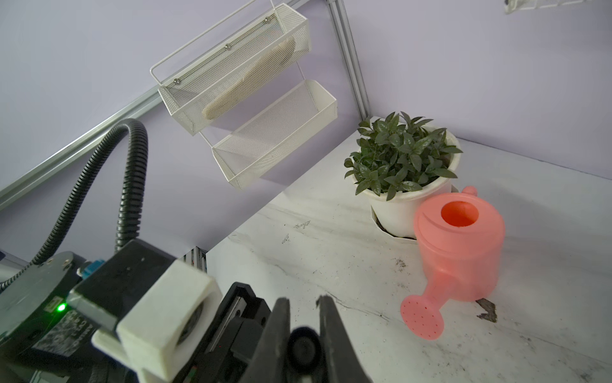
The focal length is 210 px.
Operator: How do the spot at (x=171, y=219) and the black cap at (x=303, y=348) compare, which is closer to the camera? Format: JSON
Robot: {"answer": "black cap at (x=303, y=348)"}
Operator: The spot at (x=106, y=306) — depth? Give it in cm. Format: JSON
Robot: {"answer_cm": 7.9}
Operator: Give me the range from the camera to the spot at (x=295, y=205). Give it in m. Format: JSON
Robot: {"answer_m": 0.625}
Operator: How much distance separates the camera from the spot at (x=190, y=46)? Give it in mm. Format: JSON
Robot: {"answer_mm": 485}
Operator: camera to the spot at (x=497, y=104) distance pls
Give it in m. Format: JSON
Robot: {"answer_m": 0.402}
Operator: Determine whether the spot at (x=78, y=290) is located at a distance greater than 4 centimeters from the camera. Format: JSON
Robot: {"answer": true}
